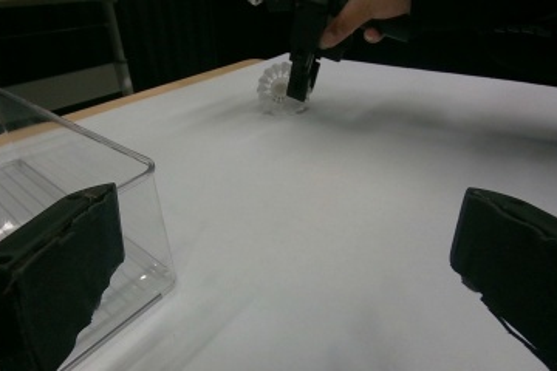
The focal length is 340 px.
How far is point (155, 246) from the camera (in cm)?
17.1
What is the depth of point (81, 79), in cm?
190.5
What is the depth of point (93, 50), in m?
1.886
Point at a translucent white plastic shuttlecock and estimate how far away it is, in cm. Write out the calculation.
Pixel: (276, 104)
Opposite edges: (269, 69), (285, 112)
Apparent span = √((285 − 269)² + (112 − 69)²) = 46 px
True span ≈ 5.6 cm
Depth = focal length × true span ÷ apparent span = 340 × 5.6 ÷ 46 = 41.4 cm
